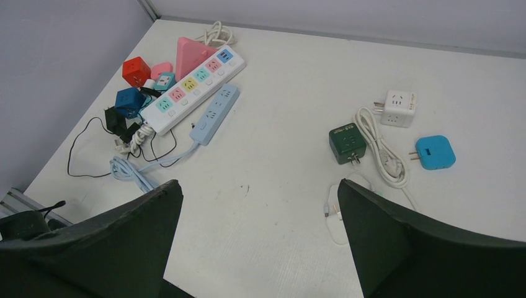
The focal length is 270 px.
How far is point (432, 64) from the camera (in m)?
0.608
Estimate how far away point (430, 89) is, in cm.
58.2
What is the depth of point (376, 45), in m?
0.669
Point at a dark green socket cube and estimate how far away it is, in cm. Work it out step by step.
Location: (347, 143)
Endpoints: (340, 127), (355, 159)
Size in the image = √((355 - 340)² + (159 - 127)²) = 35 px
Real size ≈ 7.1 cm
Distance = focal length × real size / size in the image = 270 × 7.1 / 35 = 54.8 cm
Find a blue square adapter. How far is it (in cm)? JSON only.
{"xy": [437, 158], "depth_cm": 49.8}
